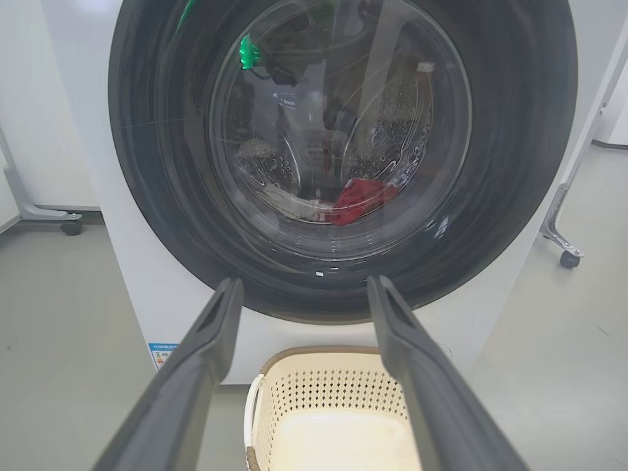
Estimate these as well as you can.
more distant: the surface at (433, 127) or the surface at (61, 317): the surface at (61, 317)
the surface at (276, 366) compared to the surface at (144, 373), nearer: the surface at (276, 366)
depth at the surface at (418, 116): 39 centimeters
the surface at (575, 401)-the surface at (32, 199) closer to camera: the surface at (575, 401)
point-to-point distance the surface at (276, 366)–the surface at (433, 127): 38 centimeters
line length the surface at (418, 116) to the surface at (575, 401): 61 centimeters
